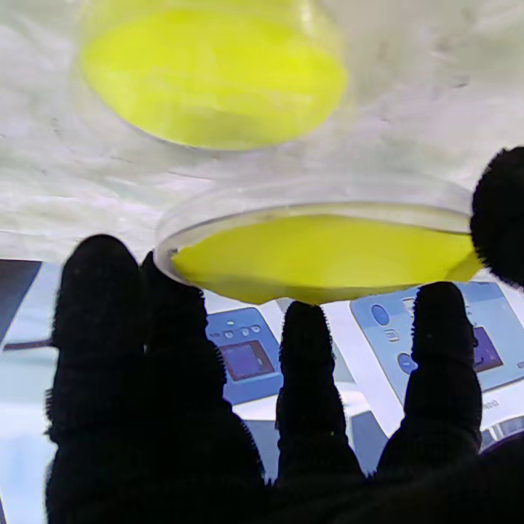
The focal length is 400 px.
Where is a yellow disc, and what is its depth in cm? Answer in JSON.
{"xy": [219, 78], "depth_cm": 13.0}
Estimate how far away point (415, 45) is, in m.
0.122
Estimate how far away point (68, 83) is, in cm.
12.6
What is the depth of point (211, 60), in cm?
12.1
